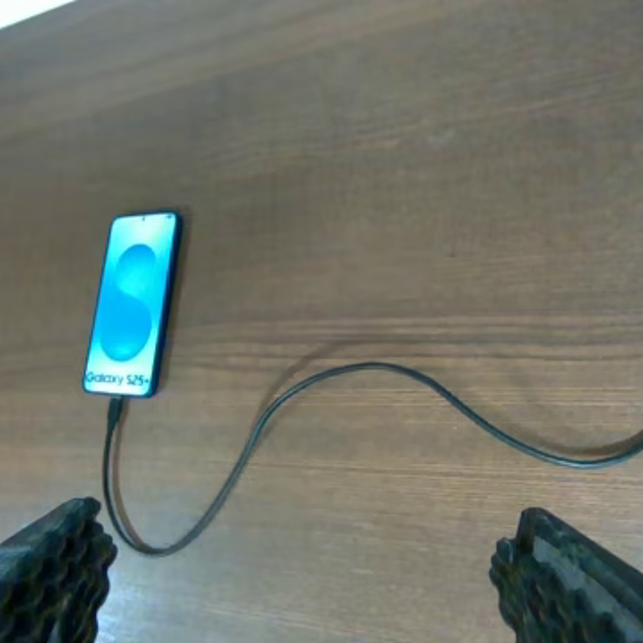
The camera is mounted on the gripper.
Estimate depth: the phone. -> 486 millimeters
How long is the phone physically? -> 157 millimeters
